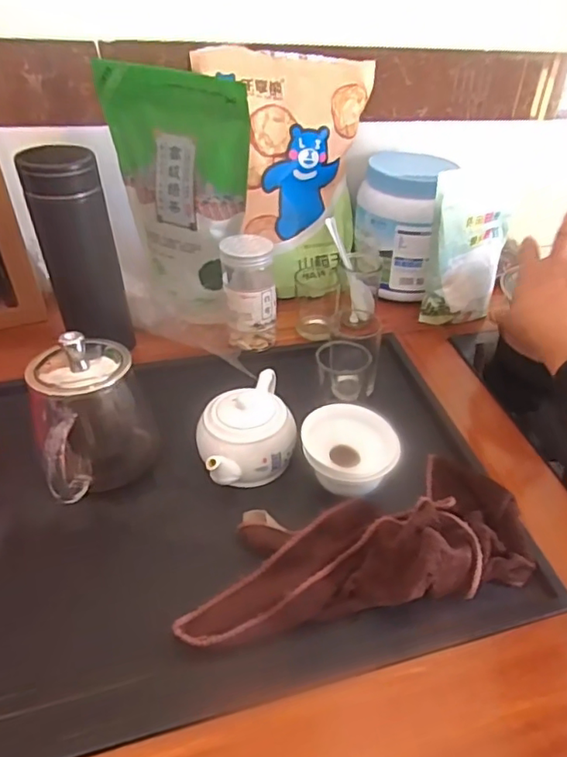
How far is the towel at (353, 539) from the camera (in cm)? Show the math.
Edges: (172, 633), (533, 557)
Real span ≈ 28.5 cm
Span in the image = √((533 − 172)² + (633 − 557)²) = 369 px
Focal length ≈ 560 px
Depth = focal length × real span ÷ span in the image = 560 × 28.5 ÷ 369 = 43.3 cm
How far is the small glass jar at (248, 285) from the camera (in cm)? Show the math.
Edges: (245, 234), (252, 351)
Real span ≈ 12.7 cm
Span in the image = √((252 − 245)² + (351 − 234)²) = 117 px
Depth = focal length × real span ÷ span in the image = 560 × 12.7 ÷ 117 = 60.8 cm
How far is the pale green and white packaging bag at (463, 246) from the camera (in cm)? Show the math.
Edges: (476, 171), (453, 324)
Real span ≈ 17.6 cm
Span in the image = √((476 − 453)² + (324 − 171)²) = 155 px
Depth = focal length × real span ÷ span in the image = 560 × 17.6 ÷ 155 = 63.6 cm
